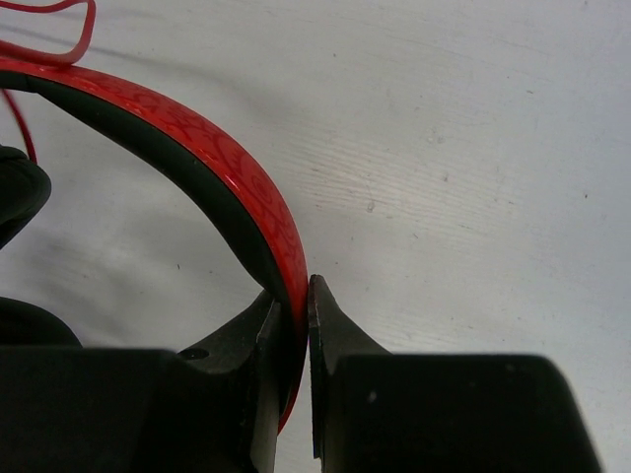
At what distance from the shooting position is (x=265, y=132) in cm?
23.1

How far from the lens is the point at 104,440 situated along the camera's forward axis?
2.9 centimetres

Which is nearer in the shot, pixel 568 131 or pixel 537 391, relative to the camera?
pixel 537 391

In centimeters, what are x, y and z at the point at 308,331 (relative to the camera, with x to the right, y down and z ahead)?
(-0.2, 2.7, 11.8)

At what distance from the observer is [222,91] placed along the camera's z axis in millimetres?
231

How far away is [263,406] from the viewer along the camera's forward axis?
84 millimetres

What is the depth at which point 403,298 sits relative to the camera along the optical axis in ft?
0.766

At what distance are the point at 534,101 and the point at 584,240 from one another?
0.286 ft

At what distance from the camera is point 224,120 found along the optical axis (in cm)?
23.2

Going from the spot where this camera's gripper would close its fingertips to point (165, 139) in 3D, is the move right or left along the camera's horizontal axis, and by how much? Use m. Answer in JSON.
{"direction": "left", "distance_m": 0.032}

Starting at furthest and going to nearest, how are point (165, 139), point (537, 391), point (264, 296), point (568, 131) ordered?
1. point (568, 131)
2. point (264, 296)
3. point (165, 139)
4. point (537, 391)

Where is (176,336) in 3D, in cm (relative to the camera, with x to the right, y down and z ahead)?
(-8.7, 5.9, 24.2)

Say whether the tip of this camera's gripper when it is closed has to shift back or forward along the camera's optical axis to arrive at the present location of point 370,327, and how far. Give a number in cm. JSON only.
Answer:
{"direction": "forward", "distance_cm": 8.7}

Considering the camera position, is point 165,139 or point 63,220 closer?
point 165,139

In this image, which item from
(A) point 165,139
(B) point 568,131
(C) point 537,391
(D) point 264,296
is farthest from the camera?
(B) point 568,131

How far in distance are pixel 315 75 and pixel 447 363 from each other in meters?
0.222

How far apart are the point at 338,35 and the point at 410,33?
0.042 m

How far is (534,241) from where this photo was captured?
0.746 feet

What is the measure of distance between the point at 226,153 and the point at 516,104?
0.192 metres

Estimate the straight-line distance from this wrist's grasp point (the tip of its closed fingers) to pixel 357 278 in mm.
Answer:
91

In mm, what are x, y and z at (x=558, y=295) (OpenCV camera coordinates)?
(145, 32, 229)

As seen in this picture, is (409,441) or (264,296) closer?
(409,441)

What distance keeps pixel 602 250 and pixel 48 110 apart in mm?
346

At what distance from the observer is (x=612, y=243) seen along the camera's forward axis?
225 millimetres

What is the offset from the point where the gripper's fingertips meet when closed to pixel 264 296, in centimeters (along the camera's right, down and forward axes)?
(-1.1, 0.1, -2.0)

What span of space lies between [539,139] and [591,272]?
0.278 ft

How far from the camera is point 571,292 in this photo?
8.99 inches
